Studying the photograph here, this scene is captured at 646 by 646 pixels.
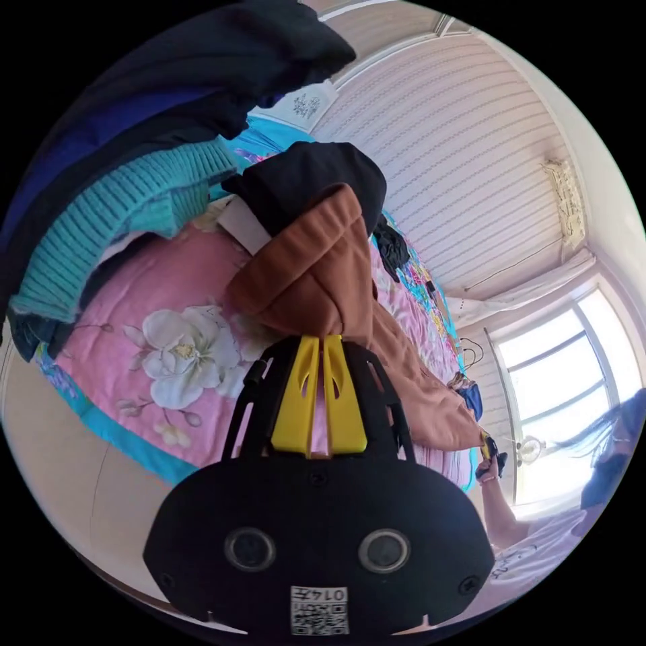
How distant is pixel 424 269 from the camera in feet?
5.597

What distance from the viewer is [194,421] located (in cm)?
17.1

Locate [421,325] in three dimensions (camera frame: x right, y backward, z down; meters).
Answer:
(0.463, -0.854, -0.023)

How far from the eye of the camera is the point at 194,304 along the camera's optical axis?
21.7 cm

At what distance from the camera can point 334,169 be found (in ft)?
1.014

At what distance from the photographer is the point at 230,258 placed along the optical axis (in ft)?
0.889

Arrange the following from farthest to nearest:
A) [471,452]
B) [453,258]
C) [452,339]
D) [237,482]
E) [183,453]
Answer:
[453,258] > [452,339] > [471,452] > [183,453] > [237,482]

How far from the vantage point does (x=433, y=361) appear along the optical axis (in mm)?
819

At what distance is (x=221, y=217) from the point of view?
24.7cm

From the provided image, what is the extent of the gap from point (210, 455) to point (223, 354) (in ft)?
0.409

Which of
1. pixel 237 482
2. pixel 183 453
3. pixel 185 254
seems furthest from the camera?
pixel 185 254

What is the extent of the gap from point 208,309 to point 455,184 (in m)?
2.253

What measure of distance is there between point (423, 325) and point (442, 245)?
1.571 m

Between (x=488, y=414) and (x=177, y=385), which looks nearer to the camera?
(x=177, y=385)

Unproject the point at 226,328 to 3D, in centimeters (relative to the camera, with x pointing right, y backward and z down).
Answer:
(-13.3, -23.3, -0.2)

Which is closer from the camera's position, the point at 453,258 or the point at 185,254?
the point at 185,254

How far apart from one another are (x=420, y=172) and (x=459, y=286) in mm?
1477

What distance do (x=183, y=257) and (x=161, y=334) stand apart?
0.396 ft

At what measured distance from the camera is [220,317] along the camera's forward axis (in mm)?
234

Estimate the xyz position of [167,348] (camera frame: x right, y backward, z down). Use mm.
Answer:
(-188, -178, 22)

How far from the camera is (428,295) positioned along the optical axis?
1355 mm

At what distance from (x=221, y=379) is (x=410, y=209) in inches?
86.14

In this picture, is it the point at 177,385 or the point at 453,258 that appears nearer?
the point at 177,385
